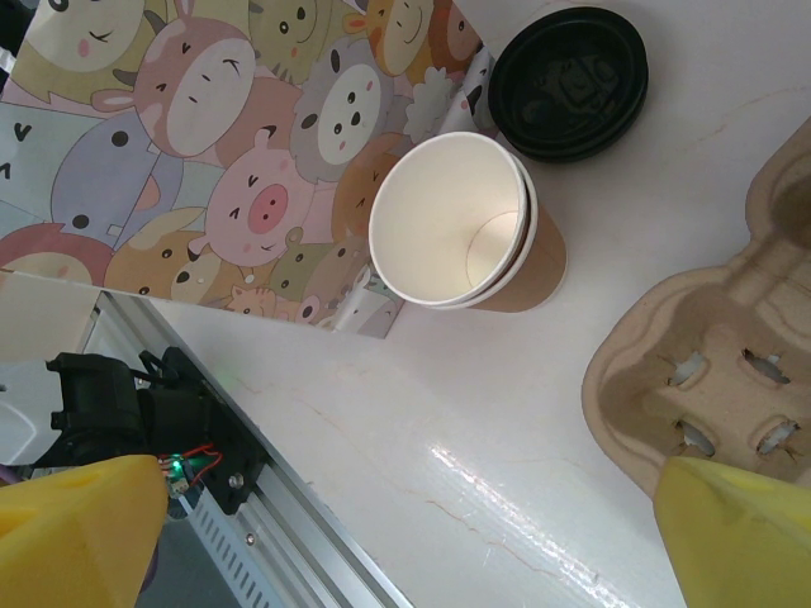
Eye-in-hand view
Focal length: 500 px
Poking the black lid at pixel (570, 79) so it moves away from the image's vertical centre line: left or right side?
Answer: left
Turning the image 90 degrees clockwise, in which half would the black lid at pixel (570, 79) land, bottom or top?
Answer: bottom
Suppose the image is a map with north at the bottom. Is the black lid at pixel (570, 79) north of the cup at pixel (458, 222)?
Answer: no
